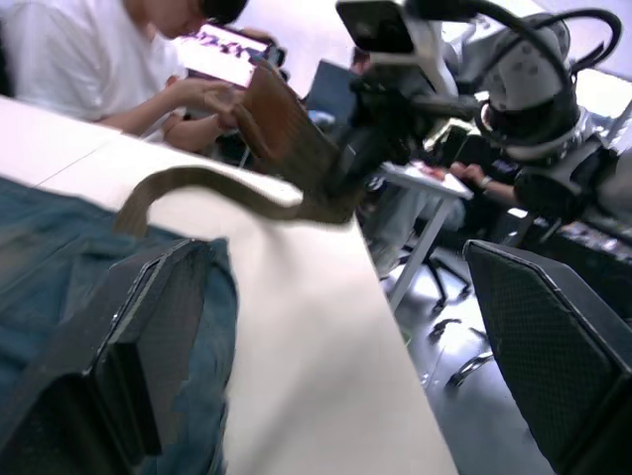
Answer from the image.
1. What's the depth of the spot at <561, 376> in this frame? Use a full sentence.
The spot at <561, 376> has a depth from the camera of 6.6 centimeters.
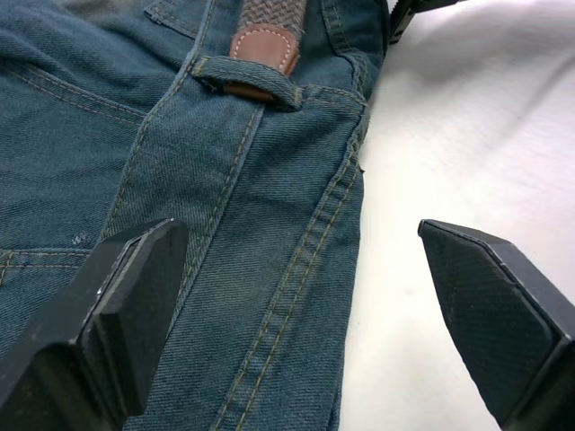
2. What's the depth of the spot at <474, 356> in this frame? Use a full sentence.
The spot at <474, 356> has a depth from the camera of 7.6 centimeters.
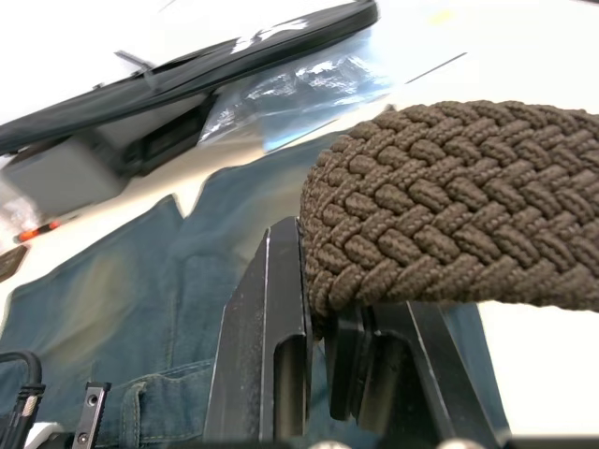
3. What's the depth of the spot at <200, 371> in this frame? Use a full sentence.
The spot at <200, 371> has a depth from the camera of 28.6 centimeters.
